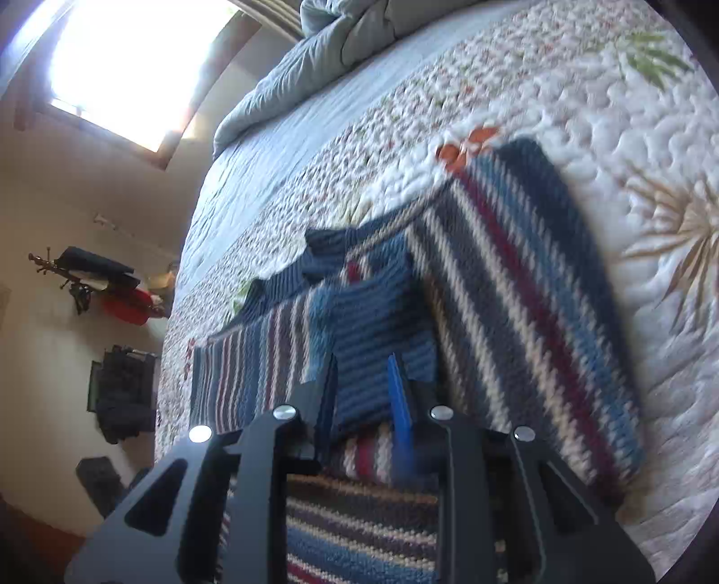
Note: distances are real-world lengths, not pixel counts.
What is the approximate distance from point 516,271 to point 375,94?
0.347m

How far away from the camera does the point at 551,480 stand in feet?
0.153

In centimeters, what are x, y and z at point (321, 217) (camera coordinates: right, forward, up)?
(-4.6, 29.5, 8.6)

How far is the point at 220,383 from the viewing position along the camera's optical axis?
0.289 m

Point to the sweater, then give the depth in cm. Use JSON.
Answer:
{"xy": [530, 297], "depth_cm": 10.6}

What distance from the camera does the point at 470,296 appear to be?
0.128 m

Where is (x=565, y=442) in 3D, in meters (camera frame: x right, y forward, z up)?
(0.078, 0.073, -0.057)

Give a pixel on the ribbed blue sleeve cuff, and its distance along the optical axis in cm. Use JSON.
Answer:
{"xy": [378, 323], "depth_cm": 15.6}

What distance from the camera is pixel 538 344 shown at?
0.316 ft

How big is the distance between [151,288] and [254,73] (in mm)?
1890

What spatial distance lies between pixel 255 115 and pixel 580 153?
94.9 centimetres

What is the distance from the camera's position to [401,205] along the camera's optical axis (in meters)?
0.208

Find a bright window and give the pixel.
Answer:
(130, 59)

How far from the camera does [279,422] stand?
0.234ft

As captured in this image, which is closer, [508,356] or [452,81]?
[508,356]

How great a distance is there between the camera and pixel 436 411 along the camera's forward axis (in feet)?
0.251

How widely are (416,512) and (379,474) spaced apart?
1.17 inches

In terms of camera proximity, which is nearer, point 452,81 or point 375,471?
point 375,471

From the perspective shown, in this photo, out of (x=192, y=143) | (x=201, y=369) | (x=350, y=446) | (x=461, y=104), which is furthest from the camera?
(x=192, y=143)

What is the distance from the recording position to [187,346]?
53.8cm
